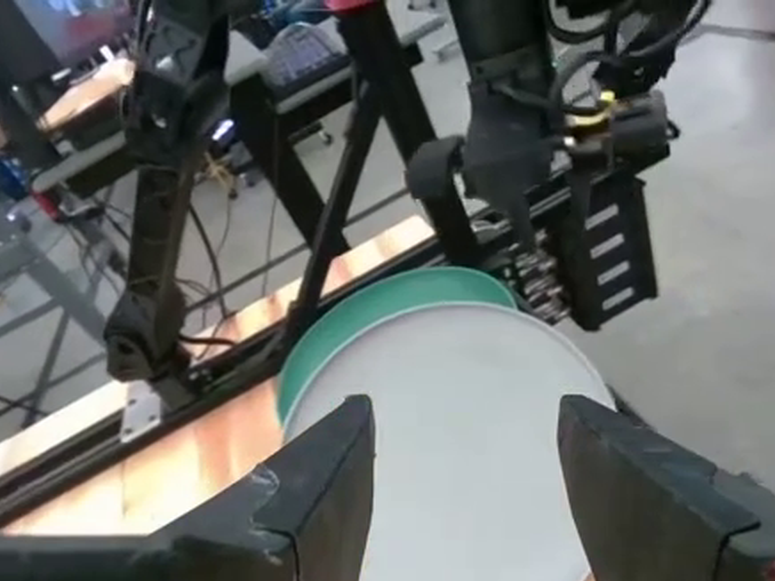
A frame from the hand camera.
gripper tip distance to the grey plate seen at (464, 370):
38.4 cm.
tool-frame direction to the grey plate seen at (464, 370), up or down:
Down.
